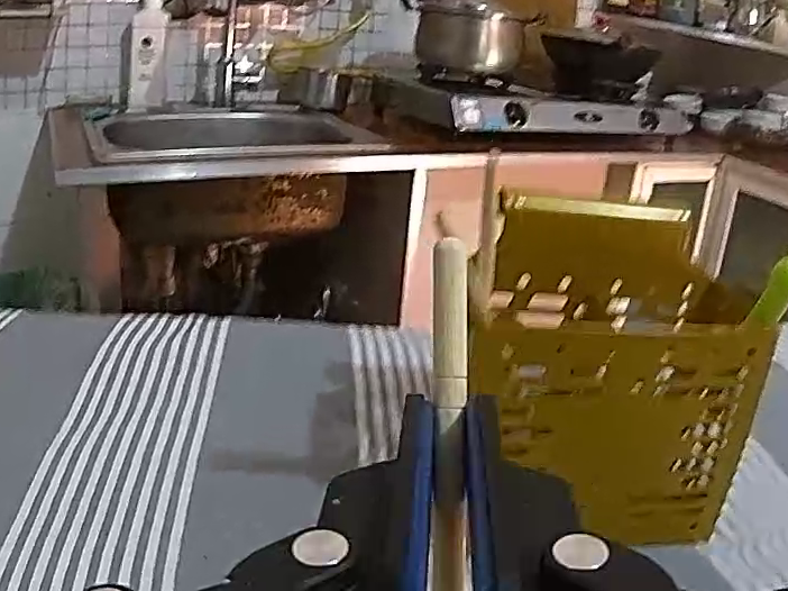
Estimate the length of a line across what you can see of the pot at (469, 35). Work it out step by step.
Actual size ≈ 23.8 cm
Edges: (417, 28), (527, 28)
Apparent size = 527 - 417 = 110 px
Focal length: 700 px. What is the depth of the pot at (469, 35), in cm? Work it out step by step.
Depth = focal length * actual size / apparent size = 700 * 23.8 / 110 = 151.5 cm
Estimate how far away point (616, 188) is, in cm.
158.6
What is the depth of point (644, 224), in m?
0.359
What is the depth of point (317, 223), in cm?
124.1
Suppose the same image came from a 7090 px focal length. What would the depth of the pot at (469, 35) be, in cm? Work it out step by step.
Depth = focal length * actual size / apparent size = 7090 * 23.8 / 110 = 1534.0 cm
